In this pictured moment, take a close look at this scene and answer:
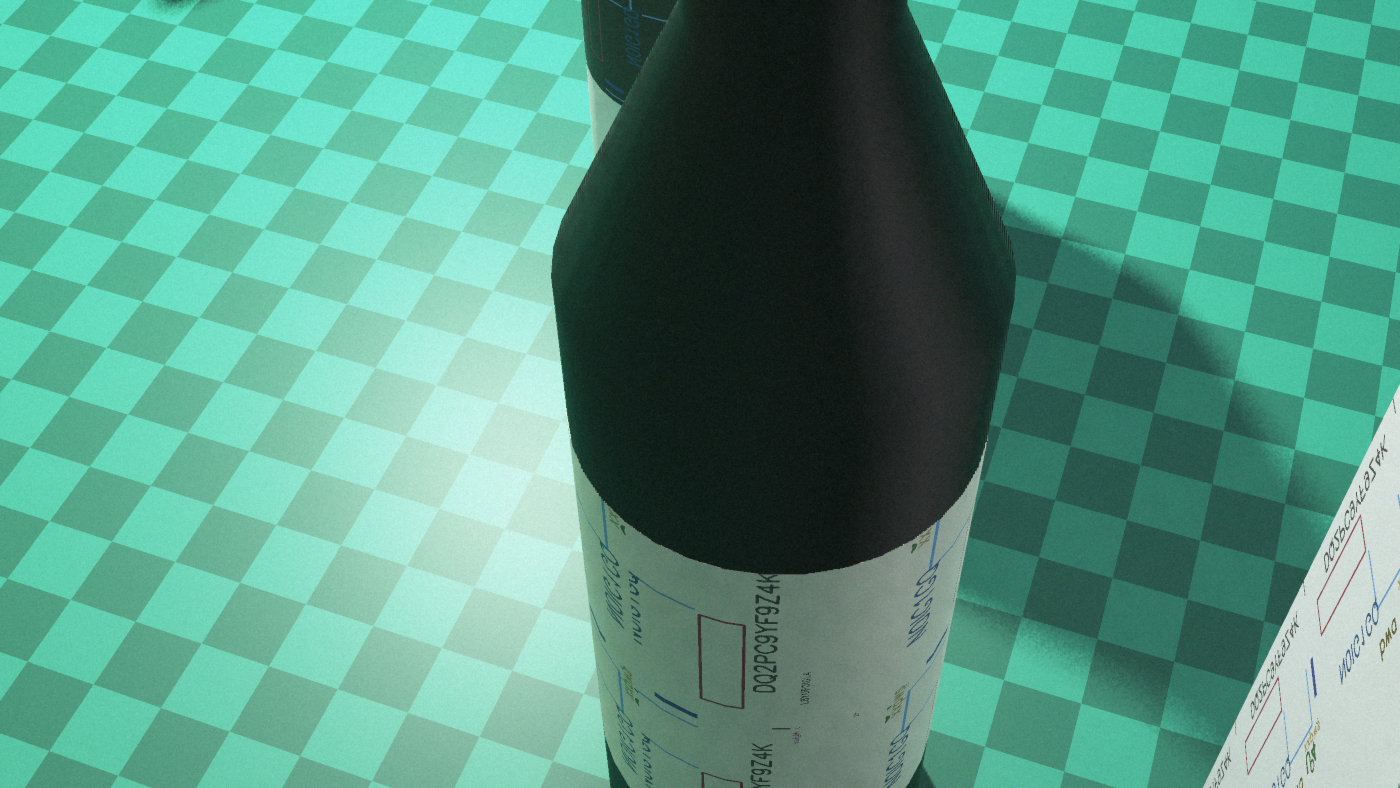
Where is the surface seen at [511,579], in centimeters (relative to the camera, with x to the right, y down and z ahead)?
(-5.1, 5.0, 45.9)

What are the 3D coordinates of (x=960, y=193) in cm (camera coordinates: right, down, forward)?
(3.9, -3.0, 25.1)

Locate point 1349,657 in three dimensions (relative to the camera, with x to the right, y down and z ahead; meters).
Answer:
(0.105, 0.043, 0.274)

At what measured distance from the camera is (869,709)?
0.326m

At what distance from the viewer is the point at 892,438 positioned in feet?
0.844

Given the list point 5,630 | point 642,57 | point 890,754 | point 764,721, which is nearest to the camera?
point 764,721

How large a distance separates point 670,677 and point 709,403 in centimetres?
8.5

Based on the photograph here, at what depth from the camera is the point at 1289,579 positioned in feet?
1.495

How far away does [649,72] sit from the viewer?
24.5 cm

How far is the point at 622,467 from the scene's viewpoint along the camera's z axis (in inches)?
10.84

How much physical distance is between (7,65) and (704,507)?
43.1 centimetres

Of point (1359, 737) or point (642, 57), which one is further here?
point (642, 57)

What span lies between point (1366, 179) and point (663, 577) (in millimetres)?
359

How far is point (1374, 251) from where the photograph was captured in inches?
20.96

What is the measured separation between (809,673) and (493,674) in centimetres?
15.4

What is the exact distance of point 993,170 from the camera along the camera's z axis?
557 millimetres

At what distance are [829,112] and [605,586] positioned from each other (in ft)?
0.391

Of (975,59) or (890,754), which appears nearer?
(890,754)

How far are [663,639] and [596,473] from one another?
1.57 inches

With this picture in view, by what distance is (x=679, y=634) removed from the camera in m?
0.304

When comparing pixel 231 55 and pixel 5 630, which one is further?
pixel 231 55

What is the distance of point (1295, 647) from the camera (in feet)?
1.003

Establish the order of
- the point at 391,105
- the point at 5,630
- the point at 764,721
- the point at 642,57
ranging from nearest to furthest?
the point at 764,721 < the point at 5,630 < the point at 642,57 < the point at 391,105
